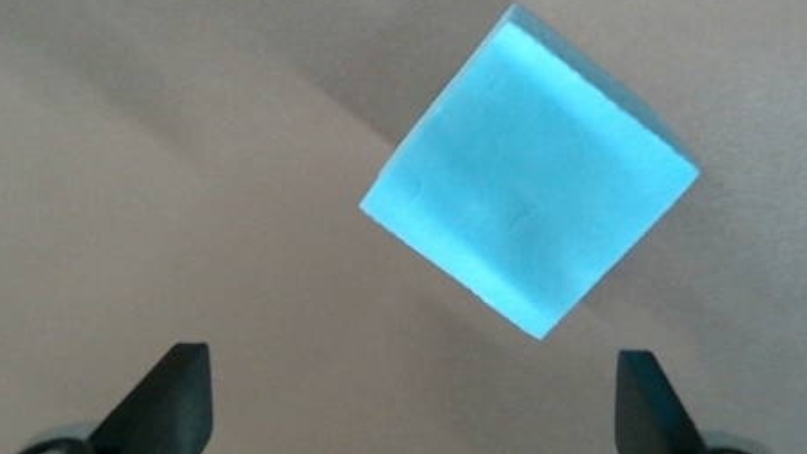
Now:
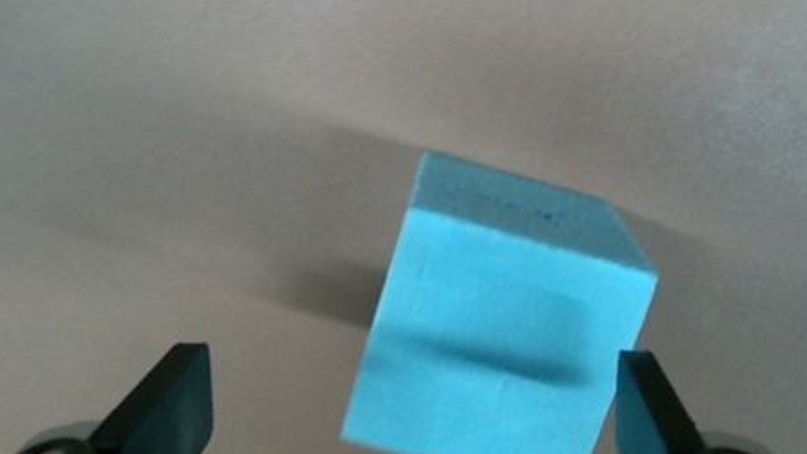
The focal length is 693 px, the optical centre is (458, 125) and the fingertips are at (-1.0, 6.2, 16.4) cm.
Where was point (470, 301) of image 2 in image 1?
[524, 130]
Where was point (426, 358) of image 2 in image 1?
[459, 170]
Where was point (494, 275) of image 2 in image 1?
[558, 113]
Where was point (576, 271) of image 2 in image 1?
[631, 138]
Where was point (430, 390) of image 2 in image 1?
[451, 201]
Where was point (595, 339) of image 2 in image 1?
[622, 205]
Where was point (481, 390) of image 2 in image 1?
[499, 216]
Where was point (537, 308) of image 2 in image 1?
[578, 161]
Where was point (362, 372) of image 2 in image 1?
[394, 162]
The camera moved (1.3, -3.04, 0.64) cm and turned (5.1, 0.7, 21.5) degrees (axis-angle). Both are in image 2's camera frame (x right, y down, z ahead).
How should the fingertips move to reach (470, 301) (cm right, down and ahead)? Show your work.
Same point in image 1: (524, 130)
Lens distortion: small
Without the rotation = (524, 130) rotated by (-5.1, -0.7, -21.5) degrees = (525, 167)
Parallax in y = 167 - 301 = -134 px
Pixels from centre = 167 - 125 = 42 px
Depth = (focal length * move down - pixels from centre * move ahead) / parallax = (693 * (-3.04) - 42 * 0.64) / (-134) = (-2106.72 - 26.88) / (-134) = -2133.6 / (-134) = 15.9 cm
Right of the camera = (x - centre x) * depth / focal length = (470 - 458) * 15.9 / 693 = 0.3 cm
Down from the camera = (y - centre y) * depth / focal length = (301 - 125) * 15.9 / 693 = 4.0 cm
Offset = (right, down, depth) - fingertips = (0.3, 4.0, 15.9) - (-1.0, 6.2, 16.4) = (1.3, -2.2, -0.5) cm
Is that point where the fingertips would close? no
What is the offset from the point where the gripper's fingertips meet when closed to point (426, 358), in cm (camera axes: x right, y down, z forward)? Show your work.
Same point in image 1: (459, 170)
Lens distortion: small
Without the rotation = (459, 170) rotated by (-5.1, -0.7, -21.5) degrees = (479, 229)
Parallax in y = 229 - 358 = -129 px
Pixels from centre = 229 - 125 = 104 px
Depth = (focal length * move down - pixels from centre * move ahead) / parallax = (693 * (-3.04) - 104 * 0.64) / (-129) = (-2106.72 - 66.56) / (-129) = -2173.28 / (-129) = 16.8 cm
Right of the camera = (x - centre x) * depth / focal length = (426 - 458) * 16.8 / 693 = -0.8 cm
Down from the camera = (y - centre y) * depth / focal length = (358 - 125) * 16.8 / 693 = 5.6 cm
Offset = (right, down, depth) - fingertips = (-0.8, 5.6, 16.8) - (-1.0, 6.2, 16.4) = (0.2, -0.6, 0.4) cm
Is that point where the fingertips would close? maybe
